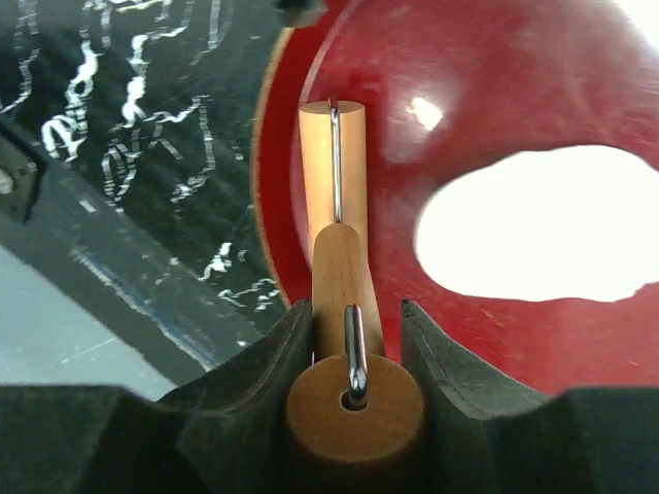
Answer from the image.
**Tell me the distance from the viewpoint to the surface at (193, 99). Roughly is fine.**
about 25 centimetres

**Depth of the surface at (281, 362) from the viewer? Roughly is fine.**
about 9 centimetres

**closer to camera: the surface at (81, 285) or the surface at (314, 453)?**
the surface at (314, 453)

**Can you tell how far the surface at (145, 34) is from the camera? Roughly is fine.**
about 24 centimetres

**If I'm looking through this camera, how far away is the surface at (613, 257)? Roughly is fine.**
about 21 centimetres

